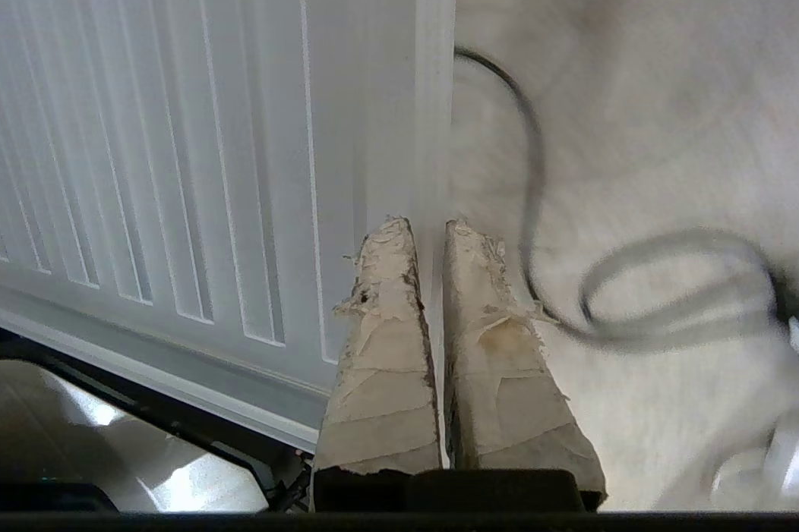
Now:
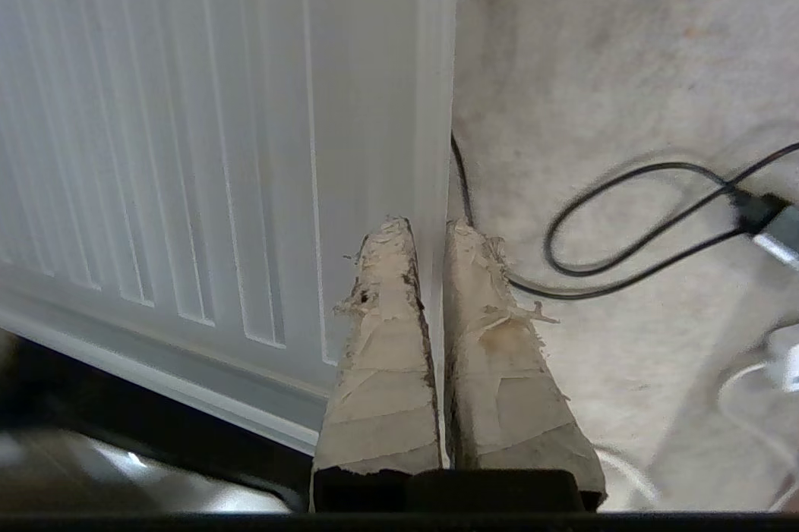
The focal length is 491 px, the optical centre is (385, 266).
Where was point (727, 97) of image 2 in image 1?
[790, 183]
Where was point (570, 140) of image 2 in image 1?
[632, 189]
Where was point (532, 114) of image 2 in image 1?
[602, 155]
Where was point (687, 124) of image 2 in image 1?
[747, 200]
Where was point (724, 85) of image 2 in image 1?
[791, 171]
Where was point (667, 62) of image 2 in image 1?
[743, 136]
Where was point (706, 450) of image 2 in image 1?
hidden
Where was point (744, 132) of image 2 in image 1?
[798, 220]
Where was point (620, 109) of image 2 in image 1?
[687, 171]
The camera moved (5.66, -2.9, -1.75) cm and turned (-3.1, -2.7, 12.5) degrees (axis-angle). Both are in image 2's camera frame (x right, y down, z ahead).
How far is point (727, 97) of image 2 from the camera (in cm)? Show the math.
Match in image 1: (790, 183)
Lens distortion: small
With the camera's turn undone = (790, 183) rotated by (3.1, 2.7, -12.5) degrees = (805, 58)
Shift in x = 805 - 727 = 78 px
Pixels from centre = 805 - 385 = 420 px
Depth = (focal length · move right - pixels from centre · move ahead) / shift = (491 · 5.66 - 420 · (-1.75)) / 78 = (2779.06 - (-735)) / 78 = 3514.06 / 78 = 45.1 cm
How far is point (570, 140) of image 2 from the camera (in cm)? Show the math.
Match in image 1: (632, 189)
Lens distortion: small
With the camera's turn undone = (632, 189) rotated by (3.1, 2.7, -12.5) degrees = (638, 103)
Shift in x = 638 - 570 = 68 px
Pixels from centre = 638 - 385 = 253 px
Depth = (focal length · move right - pixels from centre · move ahead) / shift = (491 · 5.66 - 253 · (-1.75)) / 68 = (2779.06 - (-442.75)) / 68 = 3221.81 / 68 = 47.4 cm
